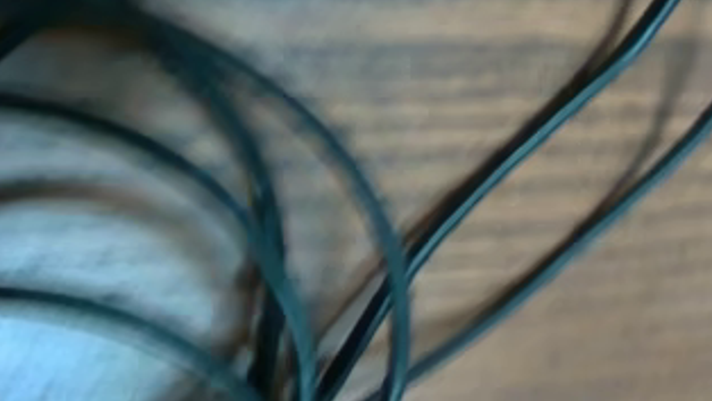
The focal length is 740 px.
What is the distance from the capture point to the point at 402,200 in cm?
15.9

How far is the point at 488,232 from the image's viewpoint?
16.9 centimetres

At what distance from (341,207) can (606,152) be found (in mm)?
66

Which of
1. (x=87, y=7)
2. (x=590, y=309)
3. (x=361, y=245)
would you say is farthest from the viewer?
(x=590, y=309)

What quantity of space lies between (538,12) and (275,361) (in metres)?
0.093

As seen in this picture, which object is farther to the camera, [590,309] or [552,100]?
[590,309]

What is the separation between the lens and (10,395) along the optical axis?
149mm

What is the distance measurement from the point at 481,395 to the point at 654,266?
57 millimetres

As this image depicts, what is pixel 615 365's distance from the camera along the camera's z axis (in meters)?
0.198

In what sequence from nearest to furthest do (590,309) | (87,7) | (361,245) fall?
(87,7) → (361,245) → (590,309)

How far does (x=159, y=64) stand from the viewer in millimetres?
135

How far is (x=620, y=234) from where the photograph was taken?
0.181 m

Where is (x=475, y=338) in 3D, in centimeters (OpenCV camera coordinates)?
(3.0, 3.4, 17.9)

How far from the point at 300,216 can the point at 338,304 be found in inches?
0.93

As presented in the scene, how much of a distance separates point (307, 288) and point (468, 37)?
0.063 metres

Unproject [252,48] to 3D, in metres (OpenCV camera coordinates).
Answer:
(-0.018, -0.028, 0.139)

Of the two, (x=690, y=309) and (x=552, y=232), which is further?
(x=690, y=309)

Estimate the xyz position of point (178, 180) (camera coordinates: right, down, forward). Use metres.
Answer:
(-0.033, -0.004, 0.143)

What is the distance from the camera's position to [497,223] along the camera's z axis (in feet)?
0.554

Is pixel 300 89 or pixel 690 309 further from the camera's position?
pixel 690 309

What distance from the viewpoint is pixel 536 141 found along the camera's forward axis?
16.1 centimetres

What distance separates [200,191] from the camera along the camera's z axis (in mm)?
145
